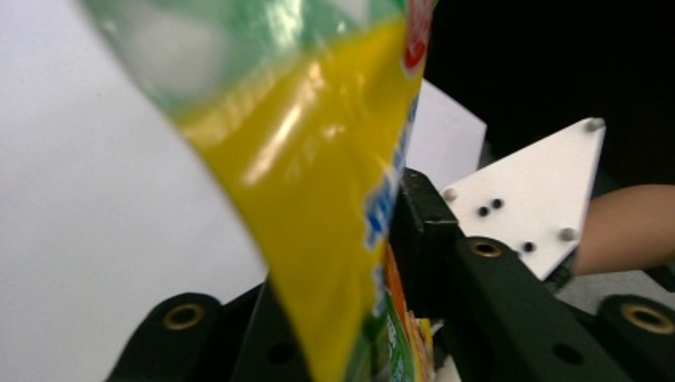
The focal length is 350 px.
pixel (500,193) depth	16.0cm.
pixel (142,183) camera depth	27.4cm.
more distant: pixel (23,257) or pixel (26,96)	Pixel (26,96).
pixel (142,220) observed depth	26.0cm.
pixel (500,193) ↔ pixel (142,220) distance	24.5cm.
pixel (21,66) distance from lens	27.9cm.
